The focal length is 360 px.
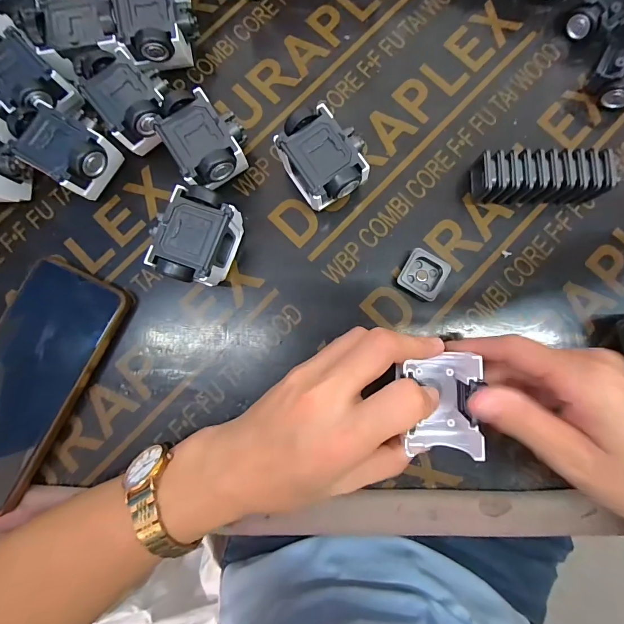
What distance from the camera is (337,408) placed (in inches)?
7.05

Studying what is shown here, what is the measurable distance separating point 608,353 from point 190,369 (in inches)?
10.17

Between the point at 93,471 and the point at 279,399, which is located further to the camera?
the point at 93,471

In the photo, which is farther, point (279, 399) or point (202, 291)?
point (202, 291)

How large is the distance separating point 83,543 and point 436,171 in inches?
12.76

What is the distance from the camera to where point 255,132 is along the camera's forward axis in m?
0.274

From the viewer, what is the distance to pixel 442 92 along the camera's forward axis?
0.877ft

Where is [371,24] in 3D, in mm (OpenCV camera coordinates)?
(50, -240, 274)

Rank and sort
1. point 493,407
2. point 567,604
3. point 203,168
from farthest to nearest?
1. point 567,604
2. point 203,168
3. point 493,407

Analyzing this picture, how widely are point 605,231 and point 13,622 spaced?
45.2cm

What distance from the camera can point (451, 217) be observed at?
261 mm

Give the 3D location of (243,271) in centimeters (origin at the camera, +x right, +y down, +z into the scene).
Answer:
(-5.2, -3.2, 27.0)

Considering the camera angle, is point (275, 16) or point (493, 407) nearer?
point (493, 407)

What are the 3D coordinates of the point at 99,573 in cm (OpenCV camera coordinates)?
(-11.3, 13.8, 20.9)

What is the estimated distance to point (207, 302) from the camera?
26.9cm

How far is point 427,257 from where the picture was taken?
0.247 m

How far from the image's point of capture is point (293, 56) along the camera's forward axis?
0.275m

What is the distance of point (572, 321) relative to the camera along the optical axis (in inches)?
9.94

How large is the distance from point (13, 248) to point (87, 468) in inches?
6.89

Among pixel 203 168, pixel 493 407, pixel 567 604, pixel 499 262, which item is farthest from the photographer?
pixel 567 604

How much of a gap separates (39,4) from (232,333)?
276 mm

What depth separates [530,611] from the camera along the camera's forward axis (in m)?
0.421

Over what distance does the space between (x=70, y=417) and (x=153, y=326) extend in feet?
0.274
